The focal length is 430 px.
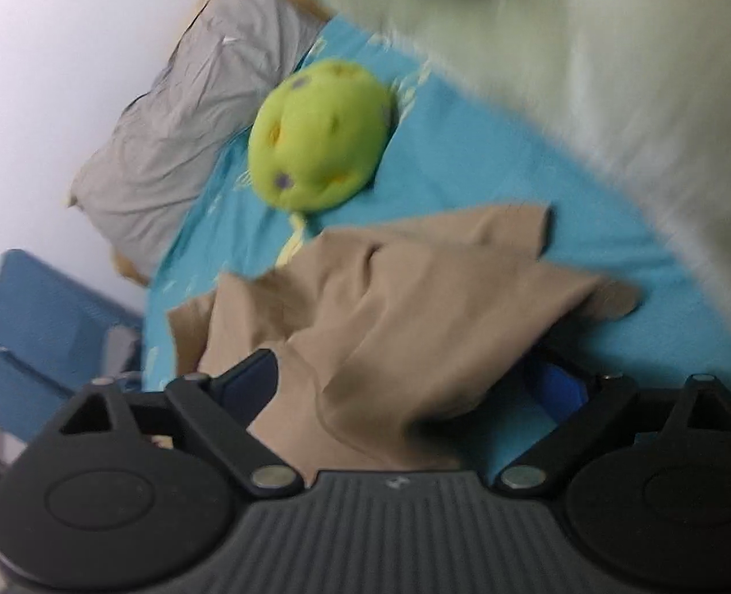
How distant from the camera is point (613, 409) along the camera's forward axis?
0.07 meters

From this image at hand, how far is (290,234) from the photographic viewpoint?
0.36 metres

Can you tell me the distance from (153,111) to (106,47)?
285 millimetres

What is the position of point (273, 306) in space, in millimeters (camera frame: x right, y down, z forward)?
(-49, 6, 226)

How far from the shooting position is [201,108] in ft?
2.46

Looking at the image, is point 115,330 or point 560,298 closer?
point 560,298

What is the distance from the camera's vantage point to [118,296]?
1144 mm

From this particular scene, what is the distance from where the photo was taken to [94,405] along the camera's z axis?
3.04 inches

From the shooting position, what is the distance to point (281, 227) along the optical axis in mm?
387

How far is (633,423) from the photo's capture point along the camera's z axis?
0.250 ft

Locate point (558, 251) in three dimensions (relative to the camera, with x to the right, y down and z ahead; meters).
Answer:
(0.074, -0.016, 0.152)

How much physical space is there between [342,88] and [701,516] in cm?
31.9

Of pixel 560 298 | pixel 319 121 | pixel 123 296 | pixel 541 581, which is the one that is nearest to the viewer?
pixel 541 581

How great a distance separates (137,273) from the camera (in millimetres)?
965

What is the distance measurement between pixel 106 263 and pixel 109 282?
6.5cm

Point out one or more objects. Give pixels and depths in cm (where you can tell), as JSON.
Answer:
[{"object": "green plush toy", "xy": [319, 135], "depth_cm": 28.9}, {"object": "pale green blanket", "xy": [623, 41]}]

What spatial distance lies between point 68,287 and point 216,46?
0.85 meters

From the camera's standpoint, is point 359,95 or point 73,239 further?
point 73,239
